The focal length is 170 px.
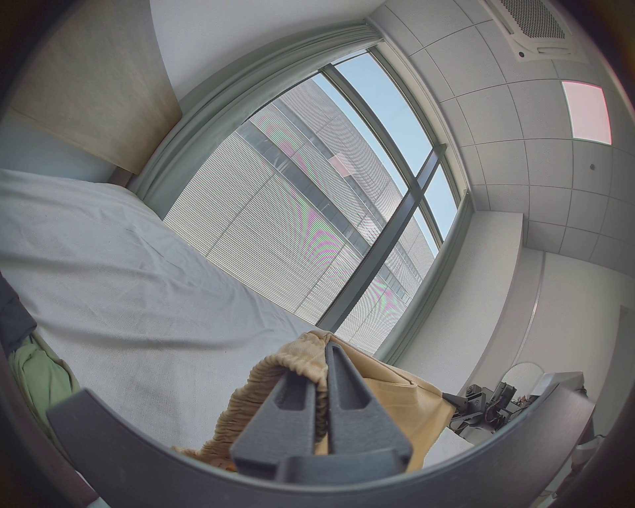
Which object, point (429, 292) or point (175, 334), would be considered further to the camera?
point (429, 292)

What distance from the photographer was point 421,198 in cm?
152.8

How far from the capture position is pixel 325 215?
1246mm

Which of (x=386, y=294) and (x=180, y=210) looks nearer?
(x=180, y=210)

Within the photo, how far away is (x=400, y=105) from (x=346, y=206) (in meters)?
1.471

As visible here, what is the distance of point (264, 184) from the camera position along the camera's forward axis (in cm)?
101.0

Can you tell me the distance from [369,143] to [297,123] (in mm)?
677

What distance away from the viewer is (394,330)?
1.588 meters

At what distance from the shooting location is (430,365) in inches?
55.58

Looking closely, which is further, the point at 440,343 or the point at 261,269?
the point at 440,343

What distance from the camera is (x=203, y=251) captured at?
89.3 cm

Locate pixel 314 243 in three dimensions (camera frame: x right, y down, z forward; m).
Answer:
(-0.017, -0.080, 1.244)

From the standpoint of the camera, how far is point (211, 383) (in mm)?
221

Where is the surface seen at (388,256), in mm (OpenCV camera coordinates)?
(656, 15, 1504)

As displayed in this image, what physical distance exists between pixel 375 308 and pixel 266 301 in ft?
3.459

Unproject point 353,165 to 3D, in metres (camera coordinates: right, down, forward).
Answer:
(0.298, -0.734, 1.290)

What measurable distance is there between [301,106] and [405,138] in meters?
1.207

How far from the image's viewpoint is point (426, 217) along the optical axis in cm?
176.5

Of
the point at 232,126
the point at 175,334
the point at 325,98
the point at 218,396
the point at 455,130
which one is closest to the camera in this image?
the point at 218,396

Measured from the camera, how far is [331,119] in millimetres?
1135

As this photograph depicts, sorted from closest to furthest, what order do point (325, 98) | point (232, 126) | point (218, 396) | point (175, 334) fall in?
1. point (218, 396)
2. point (175, 334)
3. point (232, 126)
4. point (325, 98)

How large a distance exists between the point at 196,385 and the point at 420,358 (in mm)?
2108

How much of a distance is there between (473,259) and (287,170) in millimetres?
2410
